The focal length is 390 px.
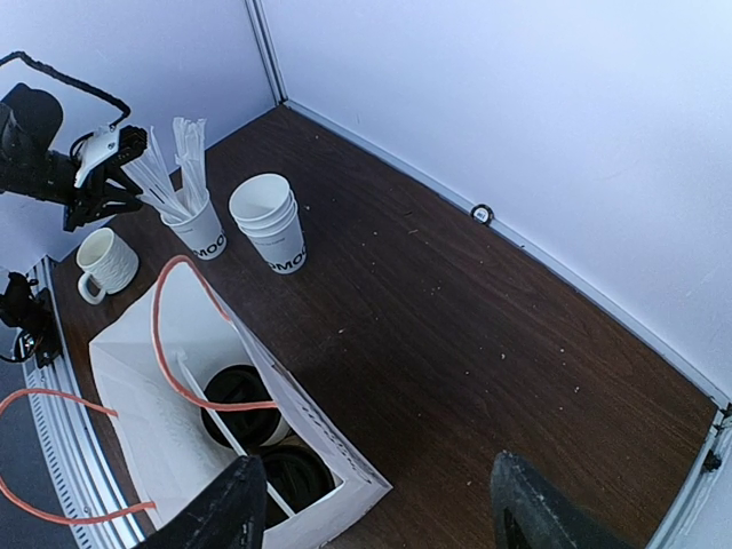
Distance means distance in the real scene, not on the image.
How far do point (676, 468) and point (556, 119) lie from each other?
1.611 ft

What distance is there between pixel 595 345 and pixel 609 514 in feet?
0.764

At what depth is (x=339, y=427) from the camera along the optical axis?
0.460 m

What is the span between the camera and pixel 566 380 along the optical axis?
1.503 feet

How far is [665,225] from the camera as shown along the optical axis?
381mm

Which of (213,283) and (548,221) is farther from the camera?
(213,283)

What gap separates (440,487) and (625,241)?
397 mm

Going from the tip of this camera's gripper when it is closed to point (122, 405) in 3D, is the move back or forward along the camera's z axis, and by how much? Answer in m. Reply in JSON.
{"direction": "forward", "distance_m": 0.147}

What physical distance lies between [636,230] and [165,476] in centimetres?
56.7

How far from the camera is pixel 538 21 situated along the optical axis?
0.349 meters

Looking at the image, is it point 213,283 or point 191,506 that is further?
point 213,283

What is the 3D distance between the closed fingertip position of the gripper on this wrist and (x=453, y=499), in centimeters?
38.1

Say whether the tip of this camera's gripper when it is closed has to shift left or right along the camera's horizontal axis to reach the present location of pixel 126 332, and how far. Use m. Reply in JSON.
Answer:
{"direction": "left", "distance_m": 0.197}

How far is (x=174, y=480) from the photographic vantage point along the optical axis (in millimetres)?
230

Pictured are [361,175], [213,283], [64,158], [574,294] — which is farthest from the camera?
[361,175]

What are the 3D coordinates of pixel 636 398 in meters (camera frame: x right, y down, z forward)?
(0.362, 0.173, 0.426)

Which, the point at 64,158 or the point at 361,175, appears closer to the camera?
the point at 64,158

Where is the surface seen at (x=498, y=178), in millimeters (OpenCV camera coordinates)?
(199, -146, 578)

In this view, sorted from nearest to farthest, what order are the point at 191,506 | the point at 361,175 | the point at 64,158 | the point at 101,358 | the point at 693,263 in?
the point at 191,506 < the point at 101,358 < the point at 64,158 < the point at 693,263 < the point at 361,175

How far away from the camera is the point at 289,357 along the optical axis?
0.521 m

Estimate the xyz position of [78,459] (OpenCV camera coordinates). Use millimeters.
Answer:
(-464, 296, 441)

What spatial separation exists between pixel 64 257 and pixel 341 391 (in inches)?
28.27

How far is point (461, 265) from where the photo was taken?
1.891 feet

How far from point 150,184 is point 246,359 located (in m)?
0.340

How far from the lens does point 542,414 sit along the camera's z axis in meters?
0.437

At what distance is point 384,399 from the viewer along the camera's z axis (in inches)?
18.68

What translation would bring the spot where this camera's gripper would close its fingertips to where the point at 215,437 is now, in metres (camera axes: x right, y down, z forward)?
(-0.159, 0.112, 0.252)
